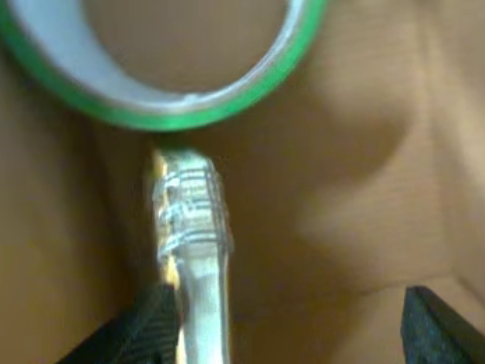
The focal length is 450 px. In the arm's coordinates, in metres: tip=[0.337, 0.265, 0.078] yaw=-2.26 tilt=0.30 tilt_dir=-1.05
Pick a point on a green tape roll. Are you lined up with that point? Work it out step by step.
Green tape roll: at (151, 2)
Going straight down, the gripper lands at: (268, 192)
Offset right in the picture ≈ -0.043 m
Offset up in the picture ≈ 0.074 m
Picture right, in the arm's axes = (cos(yaw), sin(yaw)) = (cos(-2.26), sin(-2.26)) = (-0.636, -0.772)
Picture up, in the arm's axes = (-sin(yaw), cos(yaw)) = (0.772, -0.636)
Move = offset right * picture right + offset up * picture up = -0.043 * (-0.636, -0.772) + 0.074 * (0.772, -0.636) = (0.084, -0.014) m
Target = tip + move = (0.337, 0.265) + (0.084, -0.014) = (0.421, 0.251) m
Length of the move = sqrt(0.084^2 + (-0.014)^2) = 0.085 m
Lined up (within 0.02 m)? 0.085 >= 0.02, so no
